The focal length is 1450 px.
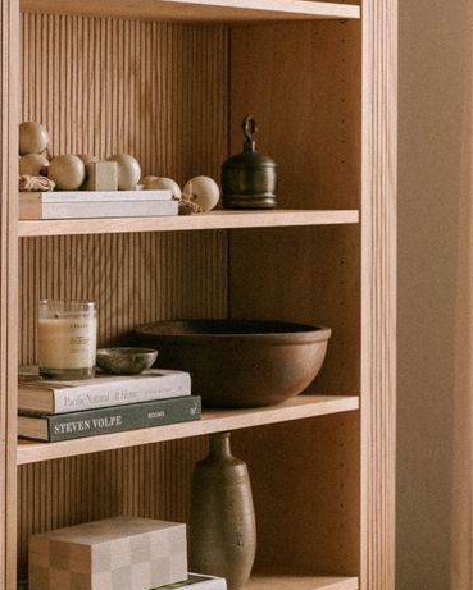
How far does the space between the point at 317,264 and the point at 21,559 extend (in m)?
0.72

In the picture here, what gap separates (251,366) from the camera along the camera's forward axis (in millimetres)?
2305

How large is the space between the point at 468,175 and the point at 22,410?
1005mm

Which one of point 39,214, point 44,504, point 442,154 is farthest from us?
point 442,154

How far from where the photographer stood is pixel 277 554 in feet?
8.64

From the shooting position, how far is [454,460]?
280 cm

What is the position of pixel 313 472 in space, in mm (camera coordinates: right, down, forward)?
(135, 314, 2574)

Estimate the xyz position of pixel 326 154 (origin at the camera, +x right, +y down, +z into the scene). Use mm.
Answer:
(156, -246, 2520)

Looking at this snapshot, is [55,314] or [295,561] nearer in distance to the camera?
[55,314]

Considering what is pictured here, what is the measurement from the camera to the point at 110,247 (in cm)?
247

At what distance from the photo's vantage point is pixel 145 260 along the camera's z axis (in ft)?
8.34

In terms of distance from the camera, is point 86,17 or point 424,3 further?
point 424,3

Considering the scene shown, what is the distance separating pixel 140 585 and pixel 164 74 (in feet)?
2.94

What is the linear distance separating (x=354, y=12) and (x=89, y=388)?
2.67 feet

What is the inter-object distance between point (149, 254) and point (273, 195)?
0.26m

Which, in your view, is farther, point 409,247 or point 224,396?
point 409,247

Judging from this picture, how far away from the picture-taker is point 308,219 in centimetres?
238

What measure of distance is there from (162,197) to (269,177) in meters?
0.29

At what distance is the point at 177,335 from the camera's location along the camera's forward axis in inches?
92.3

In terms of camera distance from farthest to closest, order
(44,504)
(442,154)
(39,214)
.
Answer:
(442,154), (44,504), (39,214)

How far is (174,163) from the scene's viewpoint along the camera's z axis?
2583 millimetres

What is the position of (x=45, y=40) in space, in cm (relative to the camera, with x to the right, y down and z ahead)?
(-31, -41, 232)

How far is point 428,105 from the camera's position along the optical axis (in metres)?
2.94
